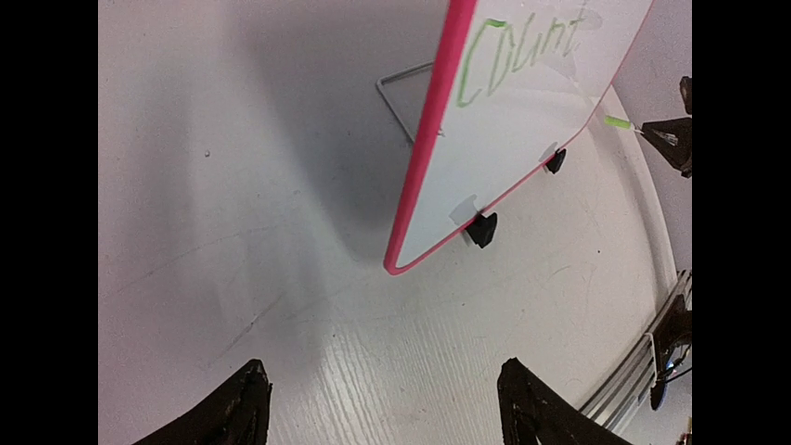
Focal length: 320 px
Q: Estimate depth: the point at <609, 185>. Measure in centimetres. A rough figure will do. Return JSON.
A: {"result_cm": 40}
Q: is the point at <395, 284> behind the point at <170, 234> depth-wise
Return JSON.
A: {"result": true}
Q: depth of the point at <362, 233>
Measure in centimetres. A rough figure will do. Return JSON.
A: {"result_cm": 23}
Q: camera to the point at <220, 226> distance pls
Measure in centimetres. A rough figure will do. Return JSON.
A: {"result_cm": 19}
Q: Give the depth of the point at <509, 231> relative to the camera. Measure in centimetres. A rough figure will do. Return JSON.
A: {"result_cm": 28}
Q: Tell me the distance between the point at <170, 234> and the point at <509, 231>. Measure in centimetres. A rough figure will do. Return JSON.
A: {"result_cm": 28}
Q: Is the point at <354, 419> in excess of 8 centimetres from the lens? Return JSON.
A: {"result": true}
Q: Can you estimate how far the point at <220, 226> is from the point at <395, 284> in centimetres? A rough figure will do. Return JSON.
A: {"result_cm": 13}
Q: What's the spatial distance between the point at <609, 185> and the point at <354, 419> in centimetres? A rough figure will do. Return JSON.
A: {"result_cm": 46}
